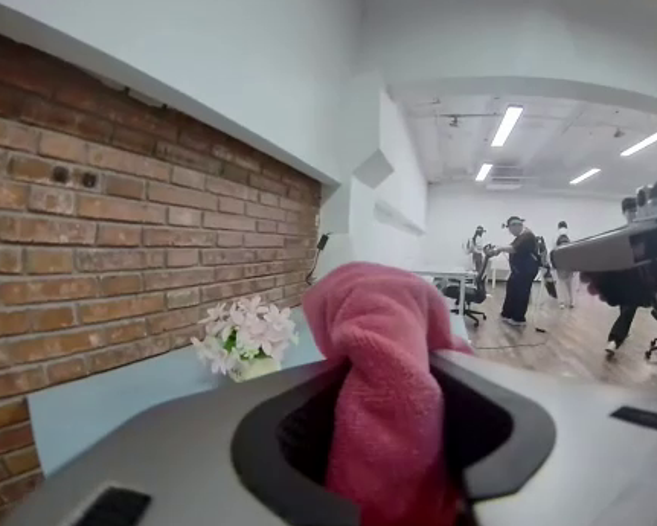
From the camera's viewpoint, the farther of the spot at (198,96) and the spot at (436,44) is the spot at (436,44).
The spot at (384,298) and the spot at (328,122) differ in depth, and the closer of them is the spot at (384,298).
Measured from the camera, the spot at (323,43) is 83.7cm away.
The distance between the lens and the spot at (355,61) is 115.8cm.
